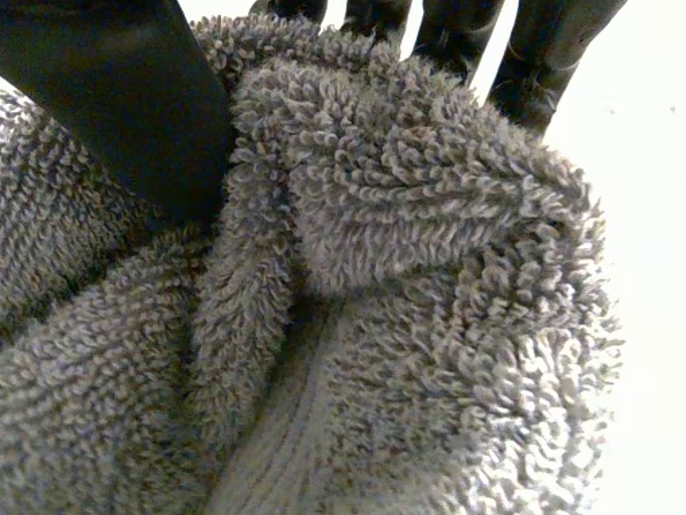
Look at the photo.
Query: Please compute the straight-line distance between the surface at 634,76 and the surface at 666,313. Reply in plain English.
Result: In the real scene, the surface at 634,76 and the surface at 666,313 are separated by 10.6 in, point to point.
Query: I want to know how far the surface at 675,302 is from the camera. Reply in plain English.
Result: The photo places the surface at 675,302 at a depth of 24.0 in.
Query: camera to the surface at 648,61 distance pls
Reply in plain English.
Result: The photo places the surface at 648,61 at a depth of 24.4 in.
